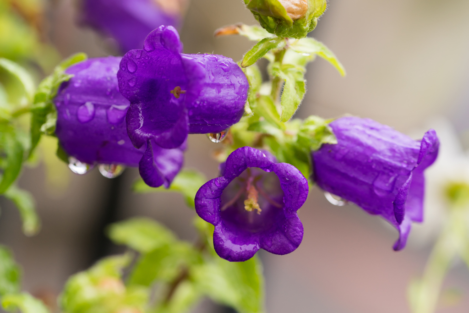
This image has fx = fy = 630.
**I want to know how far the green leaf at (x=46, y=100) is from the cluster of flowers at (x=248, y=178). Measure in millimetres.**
78

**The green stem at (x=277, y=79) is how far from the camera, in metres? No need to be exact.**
0.22

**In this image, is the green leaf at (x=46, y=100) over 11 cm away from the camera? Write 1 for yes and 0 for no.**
1

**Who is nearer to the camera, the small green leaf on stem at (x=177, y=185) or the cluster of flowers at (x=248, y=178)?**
cluster of flowers

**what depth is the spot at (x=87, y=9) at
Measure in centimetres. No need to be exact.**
36

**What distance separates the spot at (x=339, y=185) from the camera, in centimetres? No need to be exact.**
22

